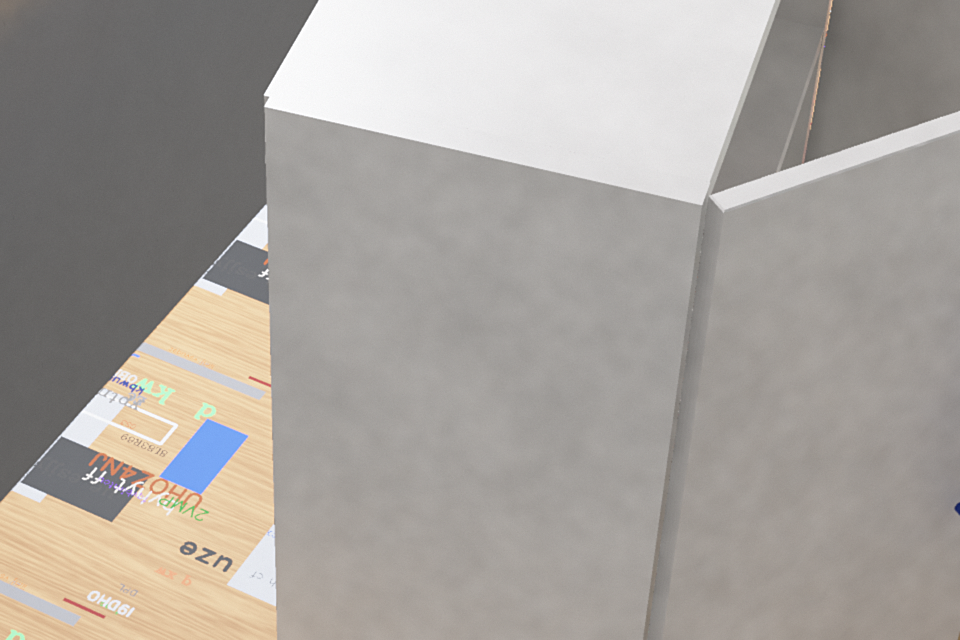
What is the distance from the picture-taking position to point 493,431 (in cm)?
137.2

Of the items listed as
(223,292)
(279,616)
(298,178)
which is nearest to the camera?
(298,178)

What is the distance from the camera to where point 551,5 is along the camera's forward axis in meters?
1.331

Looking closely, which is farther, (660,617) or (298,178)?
(660,617)

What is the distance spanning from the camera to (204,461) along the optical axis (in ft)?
5.760

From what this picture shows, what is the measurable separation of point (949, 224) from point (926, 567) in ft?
0.994

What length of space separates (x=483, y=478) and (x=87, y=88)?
30.47 inches

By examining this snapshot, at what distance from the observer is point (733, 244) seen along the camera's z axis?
123.9 cm

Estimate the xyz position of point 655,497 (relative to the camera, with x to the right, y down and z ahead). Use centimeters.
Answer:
(9.5, 9.6, 136.9)

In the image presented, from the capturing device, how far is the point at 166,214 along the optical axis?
7.425 feet

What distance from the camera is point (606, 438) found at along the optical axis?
53.13 inches

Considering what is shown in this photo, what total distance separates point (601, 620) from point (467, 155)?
13.27 inches

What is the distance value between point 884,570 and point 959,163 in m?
0.328

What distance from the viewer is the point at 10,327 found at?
6.800ft

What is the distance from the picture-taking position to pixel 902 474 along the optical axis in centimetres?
145.9

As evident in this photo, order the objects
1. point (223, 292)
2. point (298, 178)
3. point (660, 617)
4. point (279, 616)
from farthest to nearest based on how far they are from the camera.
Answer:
point (223, 292) > point (279, 616) > point (660, 617) > point (298, 178)

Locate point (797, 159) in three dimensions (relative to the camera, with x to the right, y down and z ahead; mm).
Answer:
(226, -114, 1802)

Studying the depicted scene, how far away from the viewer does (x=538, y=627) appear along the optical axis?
4.832 ft

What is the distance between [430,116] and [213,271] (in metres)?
0.660

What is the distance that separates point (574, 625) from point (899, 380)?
0.238 m

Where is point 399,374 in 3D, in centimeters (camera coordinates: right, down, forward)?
(-4.3, 2.9, 136.3)

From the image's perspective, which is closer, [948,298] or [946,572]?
[948,298]
